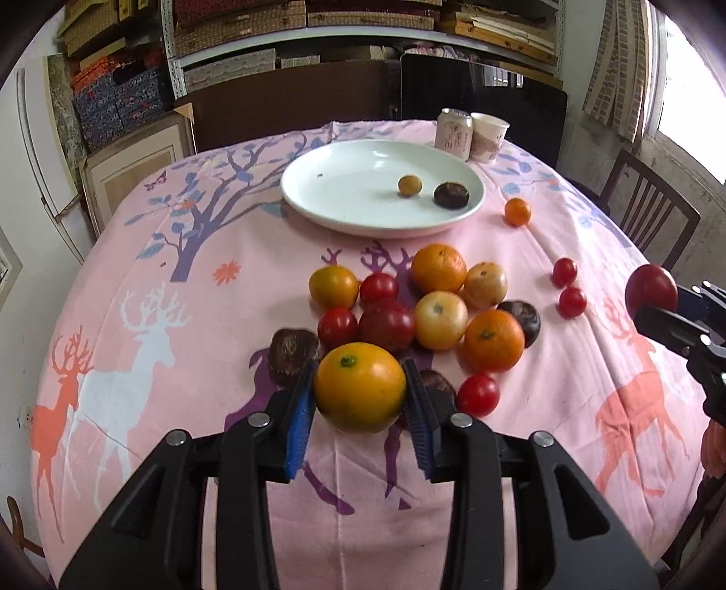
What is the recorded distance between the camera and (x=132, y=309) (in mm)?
225

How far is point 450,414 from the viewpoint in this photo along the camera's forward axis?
0.267ft

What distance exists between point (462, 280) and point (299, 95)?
1.09 metres

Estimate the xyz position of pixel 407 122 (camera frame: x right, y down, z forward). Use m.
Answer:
(0.115, -0.422, 0.564)

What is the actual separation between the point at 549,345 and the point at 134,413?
0.36m

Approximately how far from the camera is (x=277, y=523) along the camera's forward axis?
0.12 m

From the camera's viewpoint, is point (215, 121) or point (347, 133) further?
point (215, 121)

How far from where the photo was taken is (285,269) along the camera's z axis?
26.0cm

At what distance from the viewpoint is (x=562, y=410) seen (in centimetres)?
16.2

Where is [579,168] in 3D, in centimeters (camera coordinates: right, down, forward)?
(127.5, -75.4, 110.0)

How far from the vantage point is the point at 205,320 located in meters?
0.22

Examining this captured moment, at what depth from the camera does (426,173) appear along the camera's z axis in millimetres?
380

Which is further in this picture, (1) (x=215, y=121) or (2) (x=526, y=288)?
(1) (x=215, y=121)

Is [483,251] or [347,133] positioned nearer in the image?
[483,251]

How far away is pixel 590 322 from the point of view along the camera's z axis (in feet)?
0.69

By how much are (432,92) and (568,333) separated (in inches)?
110.63

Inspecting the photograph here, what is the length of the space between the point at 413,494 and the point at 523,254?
10.62 inches

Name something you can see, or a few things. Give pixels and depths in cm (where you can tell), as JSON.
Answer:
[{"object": "small yellow fruit", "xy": [409, 186], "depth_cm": 32.7}, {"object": "yellow-orange citrus", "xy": [360, 387], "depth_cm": 9.5}, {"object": "wooden chair", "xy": [649, 218]}]
